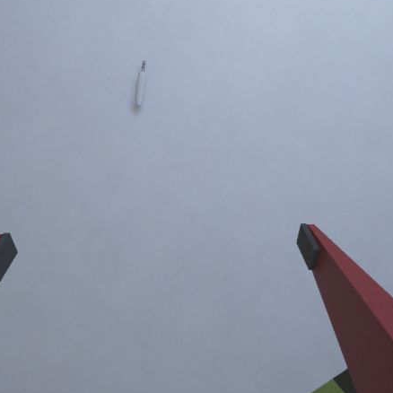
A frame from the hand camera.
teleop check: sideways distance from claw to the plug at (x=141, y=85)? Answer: My estimate is 3.4 centimeters to the left.
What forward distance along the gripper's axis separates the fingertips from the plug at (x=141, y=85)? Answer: The plug at (x=141, y=85) is 27.2 centimeters ahead.
